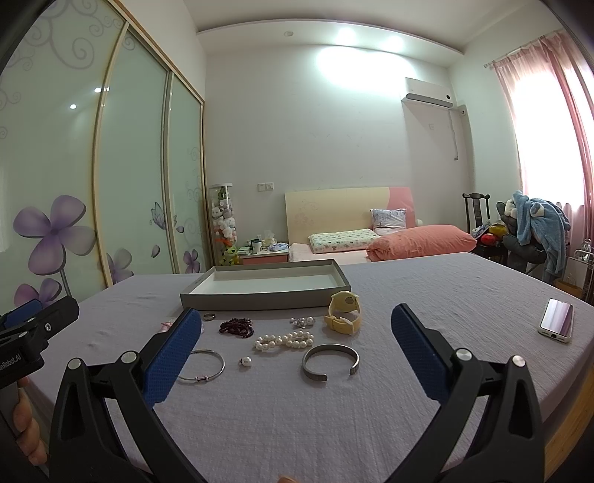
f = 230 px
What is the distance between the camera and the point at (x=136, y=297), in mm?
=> Approximately 464 mm.
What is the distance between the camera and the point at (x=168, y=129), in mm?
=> Approximately 1469 mm.
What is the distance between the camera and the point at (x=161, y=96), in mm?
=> Approximately 1338 mm.
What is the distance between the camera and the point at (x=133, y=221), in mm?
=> Approximately 1152 mm.
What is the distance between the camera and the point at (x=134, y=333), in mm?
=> Approximately 298 mm.
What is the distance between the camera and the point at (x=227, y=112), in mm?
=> Approximately 2283 mm.
